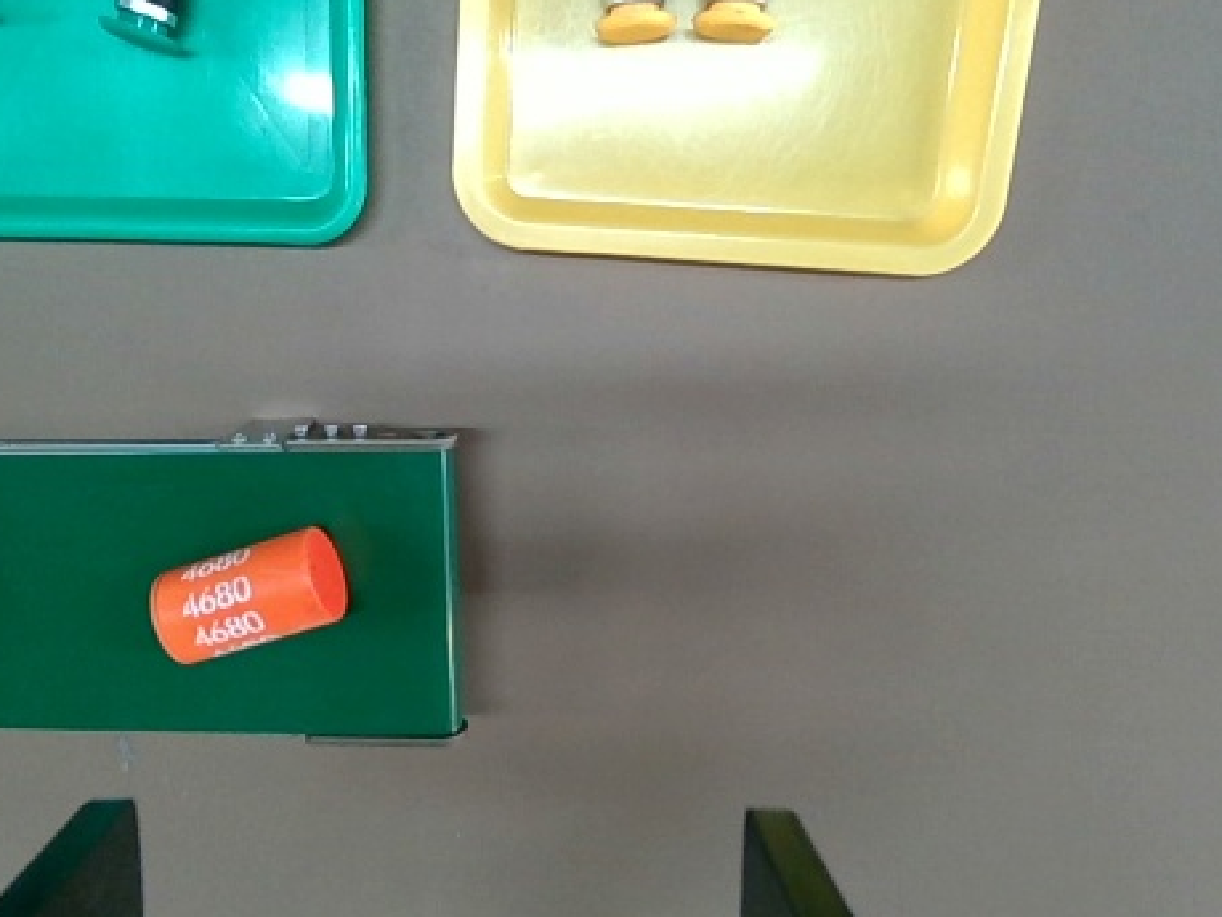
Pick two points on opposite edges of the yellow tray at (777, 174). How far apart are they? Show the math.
True size ≈ 27.2 cm
Edge pixels: (457, 25), (1031, 48)
Size in pixels = √((1031 − 457)² + (48 − 25)²) = 574 px
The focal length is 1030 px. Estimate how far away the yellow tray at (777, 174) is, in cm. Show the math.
Depth = focal length × true size / size in pixels = 1030 × 27.2 / 574 = 48.8 cm
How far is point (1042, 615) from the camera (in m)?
0.559
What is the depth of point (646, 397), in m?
0.546
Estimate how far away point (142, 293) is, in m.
0.550
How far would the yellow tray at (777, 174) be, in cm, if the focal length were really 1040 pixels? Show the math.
Depth = focal length × true size / size in pixels = 1040 × 27.2 / 574 = 49.3 cm
